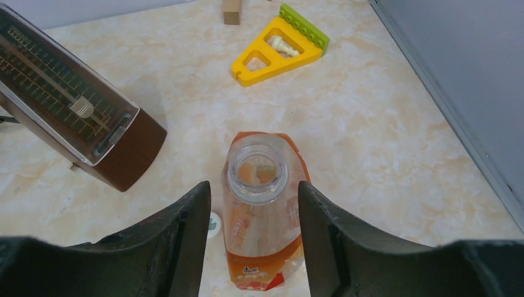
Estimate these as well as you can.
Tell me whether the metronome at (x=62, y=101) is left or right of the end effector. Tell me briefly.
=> Looks like left.
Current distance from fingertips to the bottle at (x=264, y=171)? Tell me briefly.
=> I'd put it at 1.6 cm.
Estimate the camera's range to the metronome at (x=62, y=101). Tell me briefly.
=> Somewhere near 21.9 cm.
